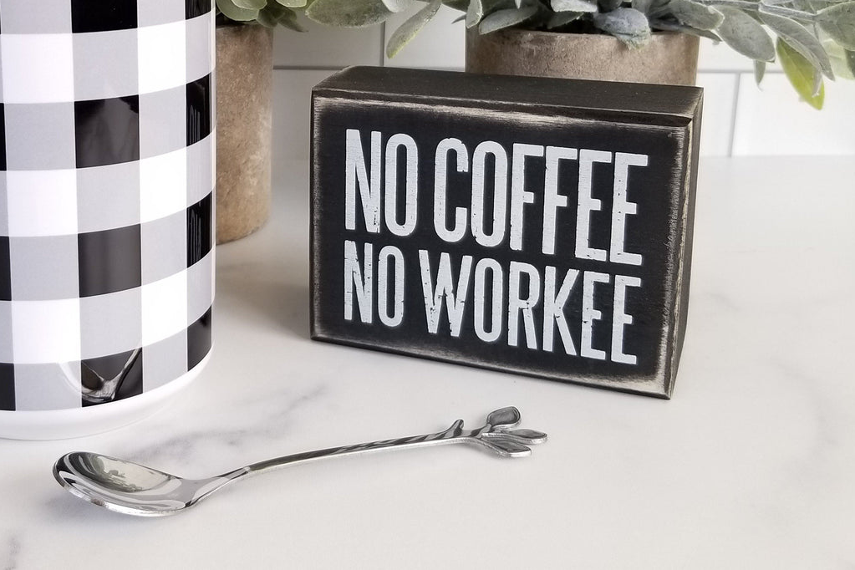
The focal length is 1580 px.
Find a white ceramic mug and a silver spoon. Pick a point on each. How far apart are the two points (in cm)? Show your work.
White ceramic mug: at (20, 169), depth ≈ 38.1 cm
Silver spoon: at (184, 494), depth ≈ 38.0 cm
Difference across the image ≈ 8.8 cm
Depth difference = 38.1 - 38.0 = 0.1 cm
Distance = √(difference across the image² + depth difference²) = √(8.8² + 0.1²) = 8.8 cm
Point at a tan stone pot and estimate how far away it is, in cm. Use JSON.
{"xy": [583, 56], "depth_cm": 50.0}
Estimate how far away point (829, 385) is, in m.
0.43
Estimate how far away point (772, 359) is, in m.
0.45
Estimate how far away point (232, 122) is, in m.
0.54
